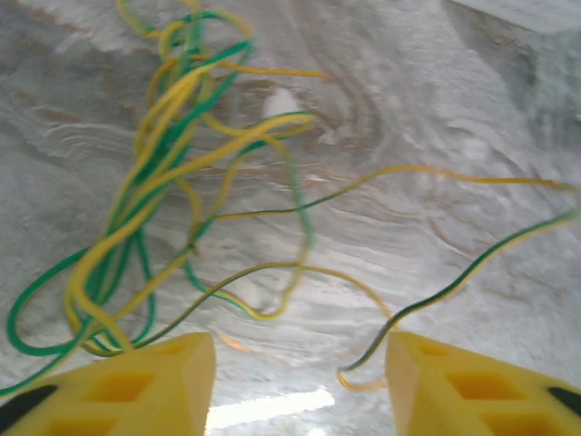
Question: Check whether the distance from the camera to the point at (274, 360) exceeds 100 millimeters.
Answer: yes

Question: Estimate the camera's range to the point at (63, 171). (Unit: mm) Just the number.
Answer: 135

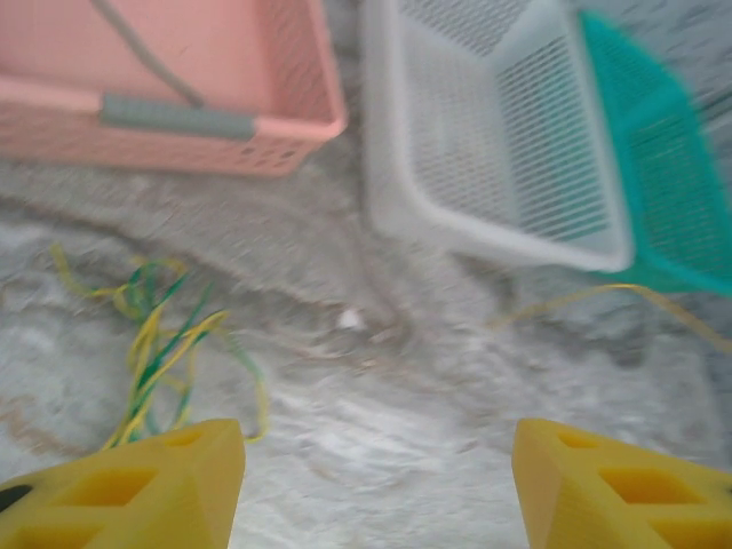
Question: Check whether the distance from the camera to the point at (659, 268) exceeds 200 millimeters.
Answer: yes

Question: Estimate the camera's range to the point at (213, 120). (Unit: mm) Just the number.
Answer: 250

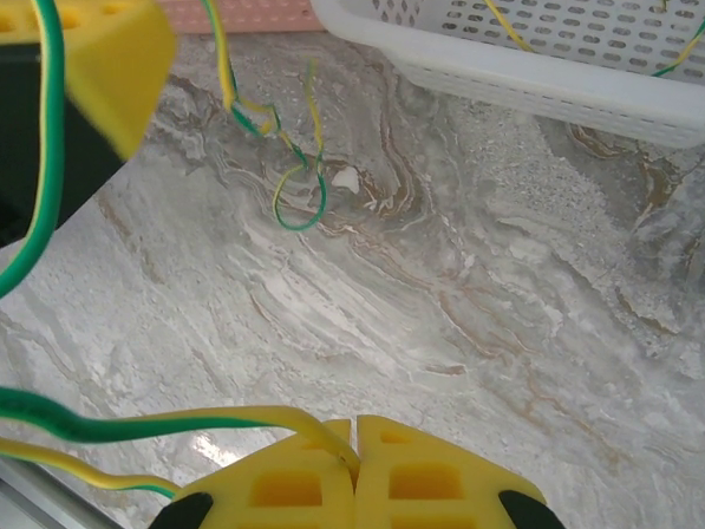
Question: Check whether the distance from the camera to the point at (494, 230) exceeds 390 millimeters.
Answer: no

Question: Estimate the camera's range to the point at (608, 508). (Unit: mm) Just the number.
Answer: 254

